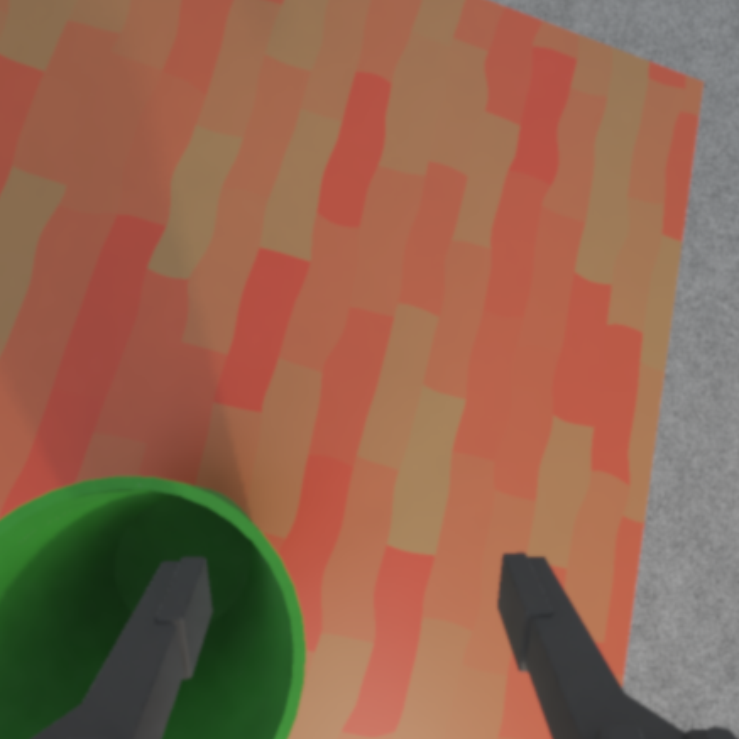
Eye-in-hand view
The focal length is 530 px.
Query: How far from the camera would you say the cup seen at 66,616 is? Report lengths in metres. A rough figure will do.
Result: Its depth is about 0.17 metres.
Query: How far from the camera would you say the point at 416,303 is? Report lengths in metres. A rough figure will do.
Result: Its depth is about 0.25 metres.
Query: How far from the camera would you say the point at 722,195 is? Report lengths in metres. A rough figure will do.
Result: Its depth is about 1.21 metres.
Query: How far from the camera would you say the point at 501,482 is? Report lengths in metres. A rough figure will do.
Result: Its depth is about 0.25 metres.
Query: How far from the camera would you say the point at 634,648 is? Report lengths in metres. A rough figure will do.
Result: Its depth is about 1.04 metres.
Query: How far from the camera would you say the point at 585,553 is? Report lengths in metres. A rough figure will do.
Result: Its depth is about 0.26 metres.
